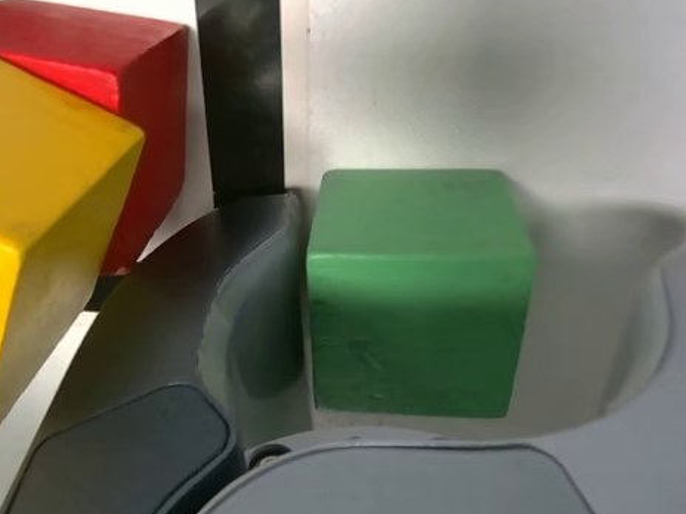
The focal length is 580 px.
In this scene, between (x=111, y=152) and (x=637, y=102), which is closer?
(x=111, y=152)

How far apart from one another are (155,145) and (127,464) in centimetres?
6.8

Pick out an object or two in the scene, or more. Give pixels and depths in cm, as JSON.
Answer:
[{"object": "green cube", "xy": [416, 288], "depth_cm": 10.5}, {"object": "red cube", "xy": [111, 89], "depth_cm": 8.8}]

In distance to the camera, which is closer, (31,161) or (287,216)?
(31,161)

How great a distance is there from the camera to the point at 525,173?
0.14 m

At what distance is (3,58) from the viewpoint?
85mm

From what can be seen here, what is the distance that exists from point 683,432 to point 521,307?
0.04 meters

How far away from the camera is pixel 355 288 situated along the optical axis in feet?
0.34

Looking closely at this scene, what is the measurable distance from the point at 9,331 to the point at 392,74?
92 mm

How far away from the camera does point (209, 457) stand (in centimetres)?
6.5

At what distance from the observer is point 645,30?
0.390 ft

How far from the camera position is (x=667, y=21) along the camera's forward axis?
0.387 ft

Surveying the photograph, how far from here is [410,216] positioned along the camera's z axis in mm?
115

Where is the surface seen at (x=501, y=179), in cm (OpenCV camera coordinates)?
(3.5, -1.7, 13.0)

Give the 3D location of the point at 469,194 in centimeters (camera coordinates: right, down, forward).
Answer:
(2.6, -1.3, 12.3)

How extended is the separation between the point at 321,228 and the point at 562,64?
0.202 feet

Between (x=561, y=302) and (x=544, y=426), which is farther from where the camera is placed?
(x=544, y=426)

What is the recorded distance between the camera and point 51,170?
0.07 meters
